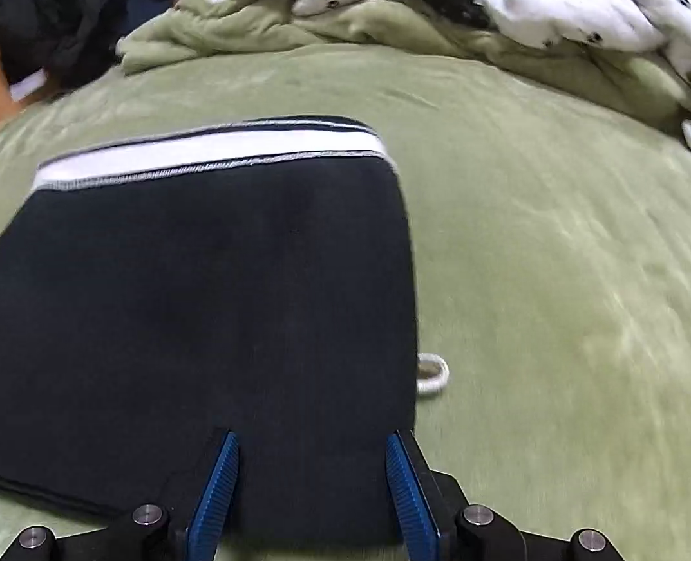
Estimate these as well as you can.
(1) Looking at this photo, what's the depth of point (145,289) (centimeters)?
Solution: roughly 17.8 centimeters
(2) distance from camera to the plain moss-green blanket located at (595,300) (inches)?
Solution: roughly 8.6 inches
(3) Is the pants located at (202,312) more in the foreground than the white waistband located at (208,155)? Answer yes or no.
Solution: yes
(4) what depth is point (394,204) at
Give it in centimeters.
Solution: roughly 19.2 centimeters
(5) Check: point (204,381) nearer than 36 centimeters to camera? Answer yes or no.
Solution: yes
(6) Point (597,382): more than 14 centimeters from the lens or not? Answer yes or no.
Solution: yes
